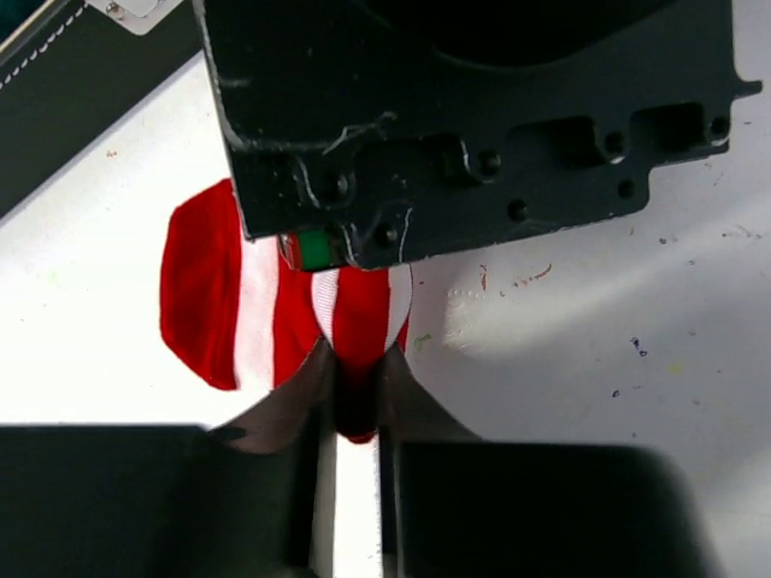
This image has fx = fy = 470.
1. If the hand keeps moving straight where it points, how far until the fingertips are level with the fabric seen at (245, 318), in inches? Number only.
1.0
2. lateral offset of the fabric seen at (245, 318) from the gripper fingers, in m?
0.048 left
